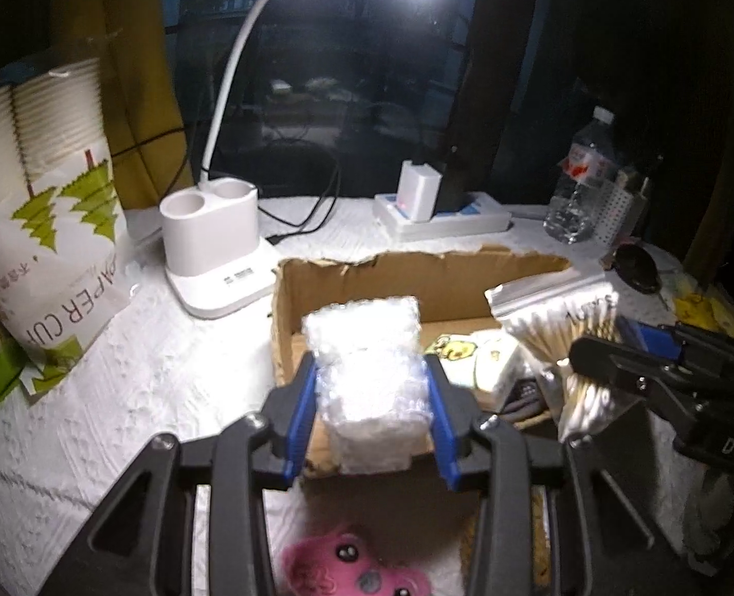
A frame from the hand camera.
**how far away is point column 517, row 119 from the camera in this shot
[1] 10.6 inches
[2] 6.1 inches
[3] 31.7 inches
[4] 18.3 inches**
[4] 18.3 inches

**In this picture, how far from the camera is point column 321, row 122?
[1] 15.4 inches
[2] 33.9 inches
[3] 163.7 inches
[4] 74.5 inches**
[1] 15.4 inches

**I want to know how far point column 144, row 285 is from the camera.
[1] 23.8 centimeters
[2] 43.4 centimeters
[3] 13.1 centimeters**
[1] 23.8 centimeters

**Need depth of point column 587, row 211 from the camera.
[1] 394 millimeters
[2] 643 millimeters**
[1] 394 millimeters

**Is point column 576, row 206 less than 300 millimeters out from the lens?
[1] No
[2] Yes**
[1] No

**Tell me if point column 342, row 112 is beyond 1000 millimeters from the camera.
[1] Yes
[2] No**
[2] No

